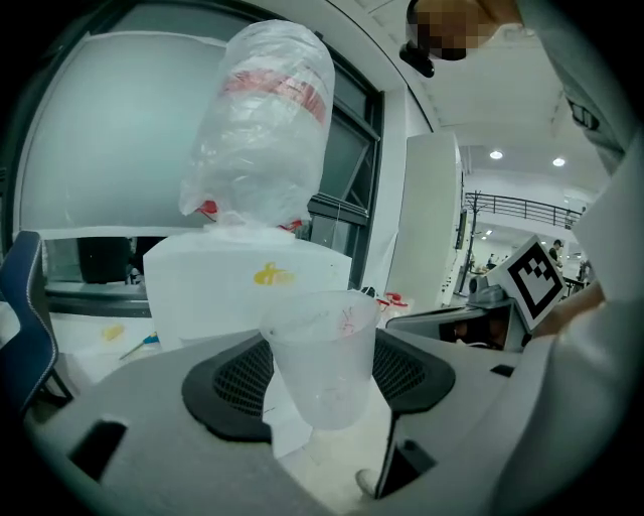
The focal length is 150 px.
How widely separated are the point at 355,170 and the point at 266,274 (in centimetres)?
151.7

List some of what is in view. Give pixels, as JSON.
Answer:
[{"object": "white water dispenser", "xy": [226, 303]}]

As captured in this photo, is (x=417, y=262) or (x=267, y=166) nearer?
(x=267, y=166)

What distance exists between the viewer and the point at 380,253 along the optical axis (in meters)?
1.280

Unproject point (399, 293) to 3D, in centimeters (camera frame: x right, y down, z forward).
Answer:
(62.7, 30.5, 113.7)

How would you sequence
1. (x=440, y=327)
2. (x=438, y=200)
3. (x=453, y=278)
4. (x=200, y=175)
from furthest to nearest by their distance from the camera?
1. (x=453, y=278)
2. (x=438, y=200)
3. (x=200, y=175)
4. (x=440, y=327)

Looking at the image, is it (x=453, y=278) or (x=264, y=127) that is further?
(x=453, y=278)

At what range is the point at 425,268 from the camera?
992 millimetres

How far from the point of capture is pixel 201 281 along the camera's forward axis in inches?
5.16

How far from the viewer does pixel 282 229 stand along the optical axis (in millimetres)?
303

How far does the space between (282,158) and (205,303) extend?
8.61 inches

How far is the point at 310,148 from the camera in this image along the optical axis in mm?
235

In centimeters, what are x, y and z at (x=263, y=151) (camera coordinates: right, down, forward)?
(-8.2, -14.5, 17.8)

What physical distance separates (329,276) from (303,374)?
0.180 m

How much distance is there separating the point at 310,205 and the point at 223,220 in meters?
0.783

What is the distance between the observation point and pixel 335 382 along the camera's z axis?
68mm

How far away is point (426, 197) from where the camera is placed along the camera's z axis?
0.978 metres

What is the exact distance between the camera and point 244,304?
0.163m
